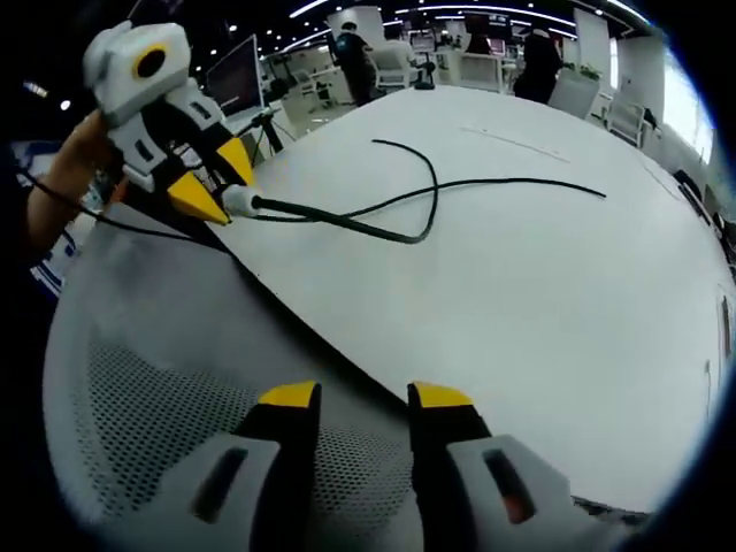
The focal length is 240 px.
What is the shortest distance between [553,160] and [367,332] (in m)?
0.525

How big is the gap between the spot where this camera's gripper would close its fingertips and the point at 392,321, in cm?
12.6

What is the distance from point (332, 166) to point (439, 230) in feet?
0.991

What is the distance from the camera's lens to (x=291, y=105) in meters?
4.010

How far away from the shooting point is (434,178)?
0.374 metres

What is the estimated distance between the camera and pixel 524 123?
0.491m

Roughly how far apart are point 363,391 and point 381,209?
25.6 centimetres

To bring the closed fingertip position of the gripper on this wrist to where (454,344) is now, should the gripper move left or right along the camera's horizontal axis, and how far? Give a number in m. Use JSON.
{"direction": "right", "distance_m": 0.081}

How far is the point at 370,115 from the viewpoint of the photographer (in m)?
0.669

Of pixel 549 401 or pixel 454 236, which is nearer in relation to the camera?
pixel 549 401

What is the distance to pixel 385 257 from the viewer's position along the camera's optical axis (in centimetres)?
30.0

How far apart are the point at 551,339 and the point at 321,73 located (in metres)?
5.107

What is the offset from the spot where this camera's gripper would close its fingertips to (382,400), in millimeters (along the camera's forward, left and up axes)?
(80, -10, -51)

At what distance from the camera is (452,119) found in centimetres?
54.5

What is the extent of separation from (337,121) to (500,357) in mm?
825

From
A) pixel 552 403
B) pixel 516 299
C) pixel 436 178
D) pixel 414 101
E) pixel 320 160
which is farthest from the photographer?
pixel 414 101

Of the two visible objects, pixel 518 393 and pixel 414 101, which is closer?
pixel 518 393

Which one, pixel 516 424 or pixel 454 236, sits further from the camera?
pixel 454 236

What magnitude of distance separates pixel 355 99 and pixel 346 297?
4101 mm

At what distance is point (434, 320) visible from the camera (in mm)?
238

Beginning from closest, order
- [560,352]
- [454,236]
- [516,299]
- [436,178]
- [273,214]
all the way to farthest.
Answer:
[560,352] < [516,299] < [454,236] < [436,178] < [273,214]

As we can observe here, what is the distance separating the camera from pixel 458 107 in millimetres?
612

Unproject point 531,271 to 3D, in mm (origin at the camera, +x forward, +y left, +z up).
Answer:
(241, -195, 9)

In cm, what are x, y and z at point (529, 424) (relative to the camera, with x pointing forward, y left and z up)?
(15.4, -14.7, -13.2)

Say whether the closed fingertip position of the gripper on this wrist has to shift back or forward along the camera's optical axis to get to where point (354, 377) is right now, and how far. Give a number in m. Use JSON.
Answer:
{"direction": "forward", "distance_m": 0.100}

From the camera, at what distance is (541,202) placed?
0.983ft

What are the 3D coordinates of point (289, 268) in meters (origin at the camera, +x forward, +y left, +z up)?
(0.324, 0.109, 0.015)
